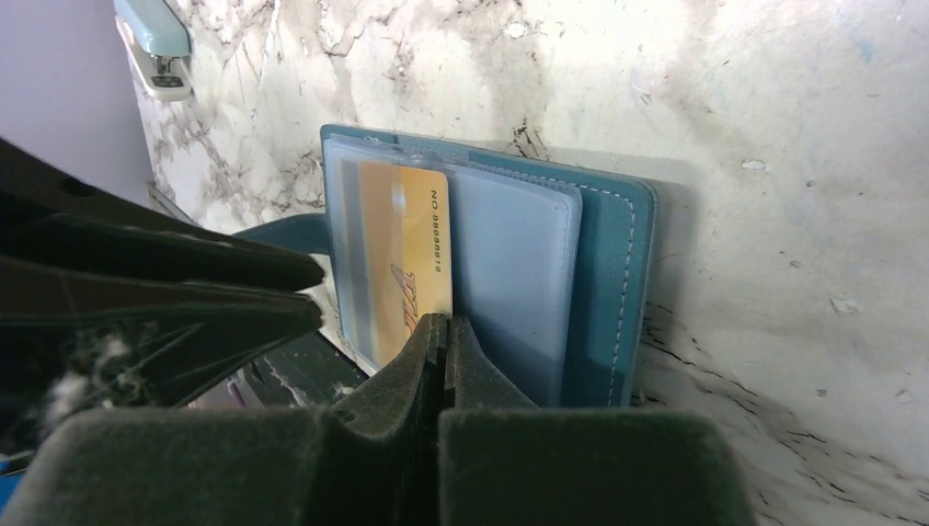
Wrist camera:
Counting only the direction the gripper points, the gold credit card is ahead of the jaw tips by 0.04 metres.
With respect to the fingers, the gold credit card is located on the left.
